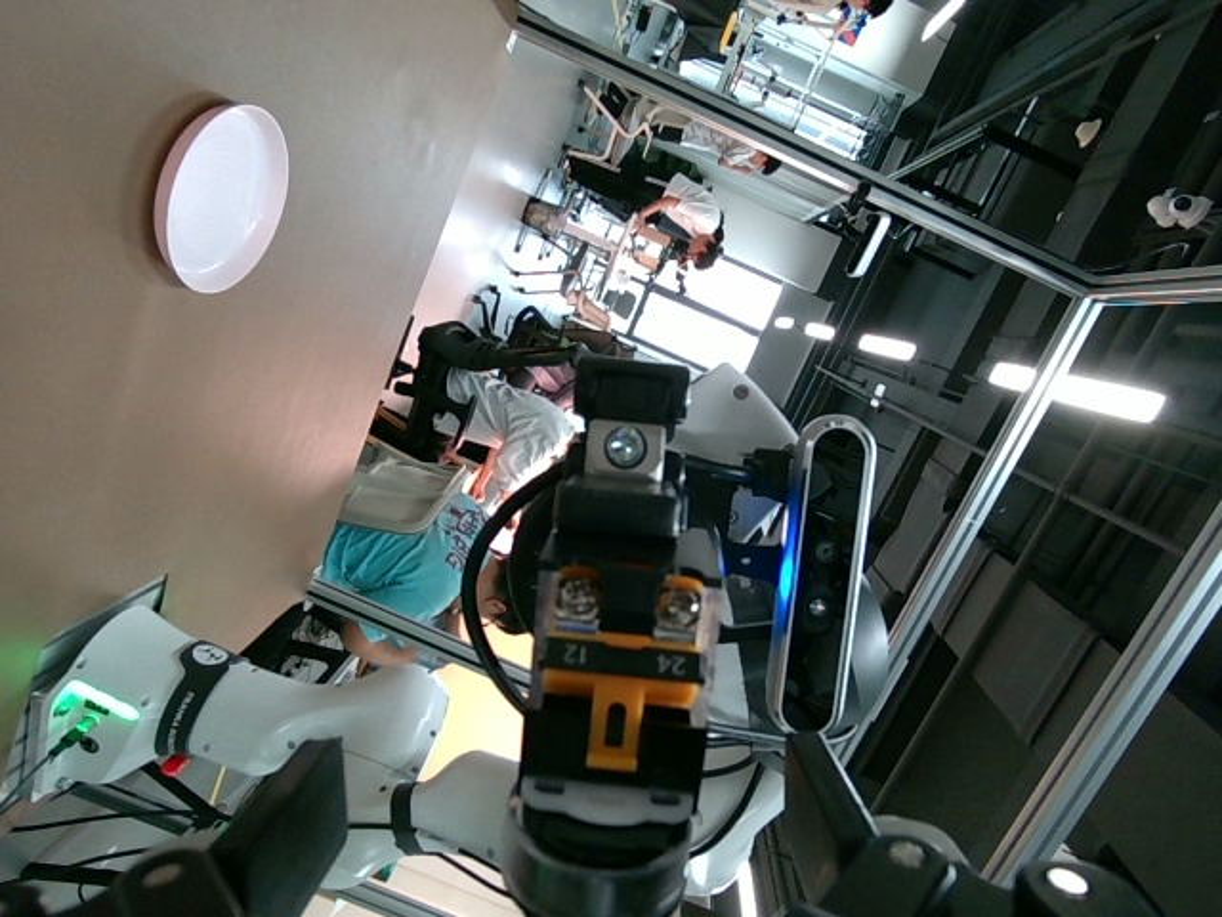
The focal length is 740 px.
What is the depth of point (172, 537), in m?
0.861
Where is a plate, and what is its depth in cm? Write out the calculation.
Location: (222, 186)
Edges: (197, 291), (243, 105)
Apparent size = √((243 - 197)² + (291 - 105)²) = 192 px
Physical size ≈ 17.1 cm
Distance = focal length · physical size / apparent size = 740 · 17.1 / 192 = 65.9 cm
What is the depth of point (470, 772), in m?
0.732
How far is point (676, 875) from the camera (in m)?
0.168
